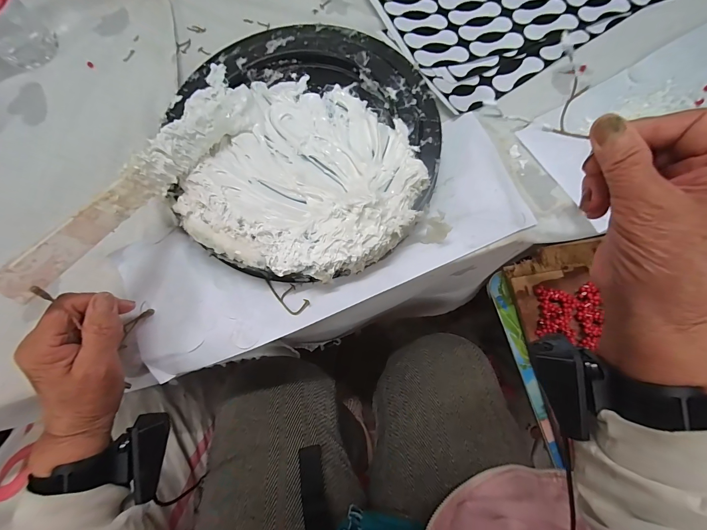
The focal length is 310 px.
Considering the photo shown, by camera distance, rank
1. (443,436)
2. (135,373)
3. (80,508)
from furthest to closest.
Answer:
(443,436), (135,373), (80,508)

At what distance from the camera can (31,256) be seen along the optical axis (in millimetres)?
215

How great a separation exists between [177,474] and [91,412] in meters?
0.454

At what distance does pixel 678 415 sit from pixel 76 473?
1.331ft

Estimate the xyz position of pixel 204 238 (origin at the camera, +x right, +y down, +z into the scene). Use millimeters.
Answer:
(-133, -24, 281)

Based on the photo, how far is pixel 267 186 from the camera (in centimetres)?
31.1

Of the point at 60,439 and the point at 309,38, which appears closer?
the point at 60,439

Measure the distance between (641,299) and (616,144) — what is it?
8.8 centimetres

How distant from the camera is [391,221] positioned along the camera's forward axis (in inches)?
10.94

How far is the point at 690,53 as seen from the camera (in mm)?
391

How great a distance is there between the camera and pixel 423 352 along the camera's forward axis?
45.6 cm

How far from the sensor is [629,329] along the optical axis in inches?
7.21

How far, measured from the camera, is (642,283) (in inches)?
6.70

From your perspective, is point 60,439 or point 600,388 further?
point 60,439

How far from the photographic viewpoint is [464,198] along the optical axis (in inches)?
12.84

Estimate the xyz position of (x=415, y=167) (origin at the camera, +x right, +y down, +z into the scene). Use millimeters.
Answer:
(55, -86, 278)

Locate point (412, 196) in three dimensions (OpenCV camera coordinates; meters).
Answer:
(0.053, -0.062, 0.283)

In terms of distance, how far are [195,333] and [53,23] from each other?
0.465 metres

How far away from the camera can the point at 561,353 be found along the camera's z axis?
21.4cm

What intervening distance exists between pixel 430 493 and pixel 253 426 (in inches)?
8.77

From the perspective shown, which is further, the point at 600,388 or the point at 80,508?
the point at 80,508

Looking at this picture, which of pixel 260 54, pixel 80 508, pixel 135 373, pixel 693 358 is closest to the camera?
pixel 693 358
